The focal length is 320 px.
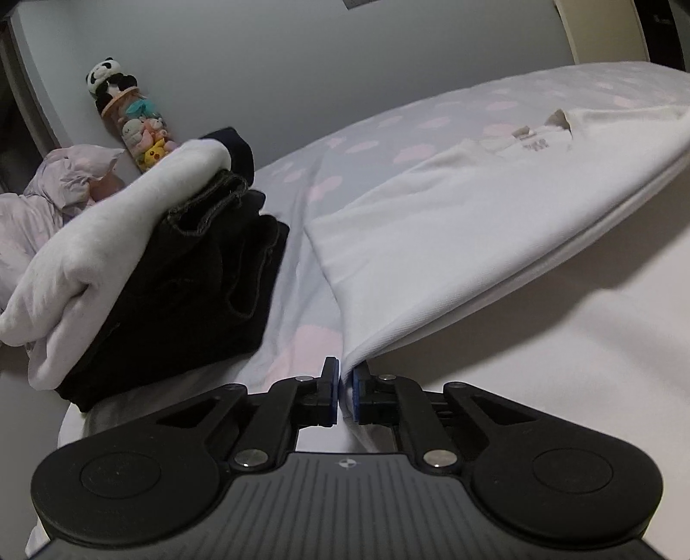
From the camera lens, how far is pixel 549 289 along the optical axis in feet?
0.55

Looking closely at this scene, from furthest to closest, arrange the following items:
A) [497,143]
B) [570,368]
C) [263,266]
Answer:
1. [497,143]
2. [263,266]
3. [570,368]

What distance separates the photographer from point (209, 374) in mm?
253

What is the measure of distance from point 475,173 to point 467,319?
0.19 meters

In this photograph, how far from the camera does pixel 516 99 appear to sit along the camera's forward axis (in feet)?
1.68

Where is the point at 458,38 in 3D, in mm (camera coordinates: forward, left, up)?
(1175, -556, 1254)

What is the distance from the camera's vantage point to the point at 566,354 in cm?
13.6

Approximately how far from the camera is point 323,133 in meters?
1.52

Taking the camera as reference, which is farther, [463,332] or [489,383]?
[463,332]

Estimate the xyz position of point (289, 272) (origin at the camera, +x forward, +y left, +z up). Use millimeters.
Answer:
(317, 58, 15)

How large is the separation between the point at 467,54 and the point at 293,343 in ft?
5.57

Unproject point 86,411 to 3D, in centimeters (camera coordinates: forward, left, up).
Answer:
(29.0, 34.4, -16.3)

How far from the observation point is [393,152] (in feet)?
1.59

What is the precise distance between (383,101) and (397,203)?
4.619ft

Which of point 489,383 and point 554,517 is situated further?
point 489,383

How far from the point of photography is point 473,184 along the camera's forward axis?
0.27 meters

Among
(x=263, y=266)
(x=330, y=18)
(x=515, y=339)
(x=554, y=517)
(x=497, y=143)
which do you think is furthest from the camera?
(x=330, y=18)

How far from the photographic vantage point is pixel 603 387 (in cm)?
11.3

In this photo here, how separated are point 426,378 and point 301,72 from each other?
5.364 feet

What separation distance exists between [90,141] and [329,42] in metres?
1.32

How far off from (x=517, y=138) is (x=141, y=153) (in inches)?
67.98

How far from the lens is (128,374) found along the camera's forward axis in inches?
10.26

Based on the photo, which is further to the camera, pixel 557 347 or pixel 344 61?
pixel 344 61
